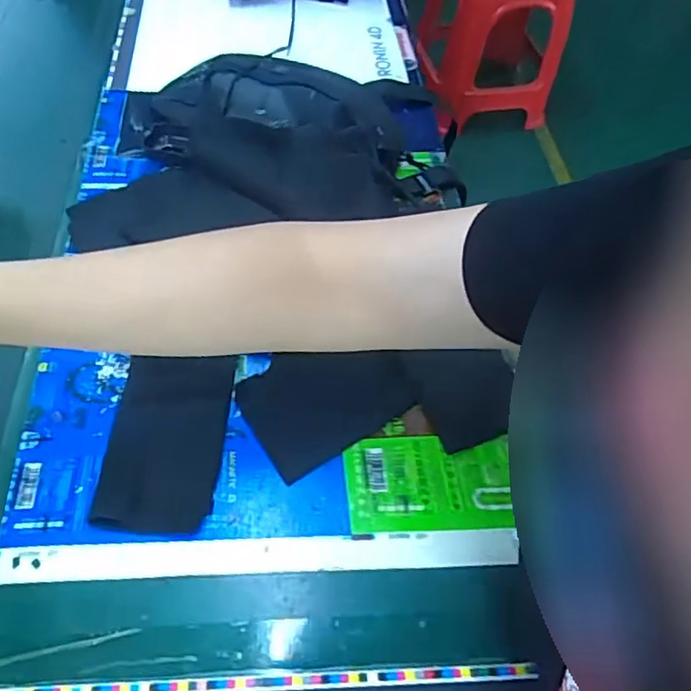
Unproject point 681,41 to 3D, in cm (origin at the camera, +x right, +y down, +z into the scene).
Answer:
(99.1, -91.2, 179.9)

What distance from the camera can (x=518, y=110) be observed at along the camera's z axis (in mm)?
1594

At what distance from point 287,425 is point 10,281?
0.227 meters

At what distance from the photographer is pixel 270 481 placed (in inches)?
17.14

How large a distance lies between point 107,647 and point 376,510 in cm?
19.2

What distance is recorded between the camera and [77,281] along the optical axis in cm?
30.9

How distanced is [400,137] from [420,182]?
0.309ft

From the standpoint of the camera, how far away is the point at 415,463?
0.453 meters

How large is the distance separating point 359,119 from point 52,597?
470mm

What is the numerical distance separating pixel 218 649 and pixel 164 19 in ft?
3.243

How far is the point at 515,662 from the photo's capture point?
15.50 inches

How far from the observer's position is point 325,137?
21.47 inches

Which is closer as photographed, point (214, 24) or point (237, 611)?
point (237, 611)

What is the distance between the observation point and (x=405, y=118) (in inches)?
25.70

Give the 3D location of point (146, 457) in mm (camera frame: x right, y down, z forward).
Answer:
(-147, 81, 430)

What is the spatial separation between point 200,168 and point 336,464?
28.8cm

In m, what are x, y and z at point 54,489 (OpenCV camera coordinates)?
(-0.208, 0.102, 0.411)

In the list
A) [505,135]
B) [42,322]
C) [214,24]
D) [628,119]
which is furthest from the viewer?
[628,119]

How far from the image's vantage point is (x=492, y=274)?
0.311 metres

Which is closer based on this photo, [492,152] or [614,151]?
[492,152]

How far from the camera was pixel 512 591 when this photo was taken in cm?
41.4

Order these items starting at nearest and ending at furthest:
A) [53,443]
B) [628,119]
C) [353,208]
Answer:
[53,443]
[353,208]
[628,119]

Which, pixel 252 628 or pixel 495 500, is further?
pixel 495 500
